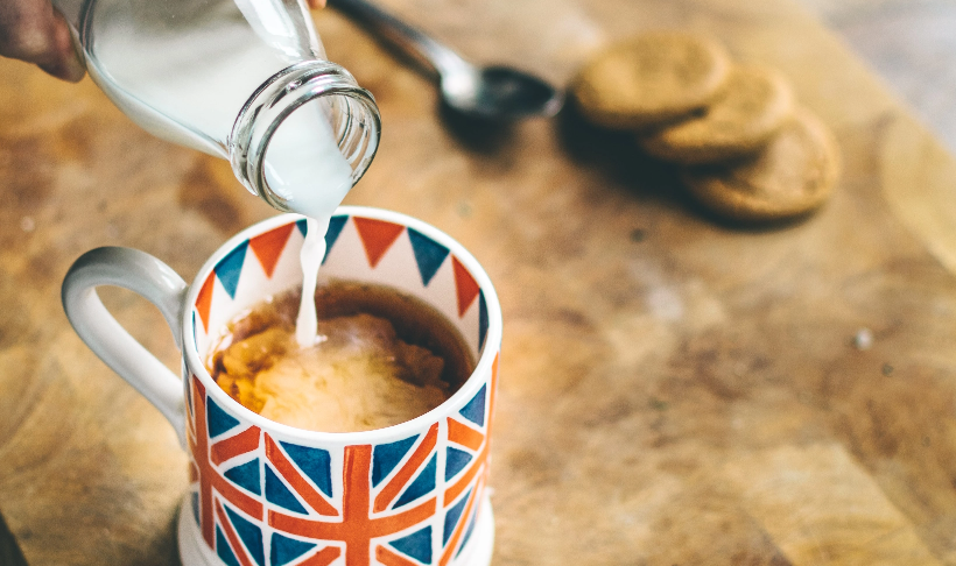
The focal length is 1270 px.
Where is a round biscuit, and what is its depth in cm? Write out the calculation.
Pixel: (651, 80)
Endpoints: (575, 99), (729, 59)
Apparent size = √((729 − 575)² + (99 − 59)²) = 159 px
Physical size ≈ 6.3 cm
Distance from the camera = focal length × physical size ÷ apparent size = 1270 × 6.3 ÷ 159 = 50.3 cm
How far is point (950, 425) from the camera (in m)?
0.426
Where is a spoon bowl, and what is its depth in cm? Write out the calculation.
Pixel: (500, 93)
Endpoints: (441, 89), (563, 99)
Apparent size = √((563 − 441)² + (99 − 89)²) = 122 px
Physical size ≈ 5.0 cm
Distance from the camera = focal length × physical size ÷ apparent size = 1270 × 5.0 ÷ 122 = 52.0 cm
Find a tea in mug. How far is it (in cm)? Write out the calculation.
Pixel: (344, 360)
Endpoints: (206, 365), (470, 355)
Apparent size = √((470 − 206)² + (365 − 355)²) = 264 px
Physical size ≈ 7.6 cm
Distance from the camera = focal length × physical size ÷ apparent size = 1270 × 7.6 ÷ 264 = 36.6 cm
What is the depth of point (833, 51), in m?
0.559
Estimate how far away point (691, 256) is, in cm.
47.3
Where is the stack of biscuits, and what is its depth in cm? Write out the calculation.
Pixel: (714, 125)
Endpoints: (592, 59), (830, 190)
Apparent size = √((830 − 592)² + (190 − 59)²) = 272 px
Physical size ≈ 10.6 cm
Distance from the camera = focal length × physical size ÷ apparent size = 1270 × 10.6 ÷ 272 = 49.5 cm
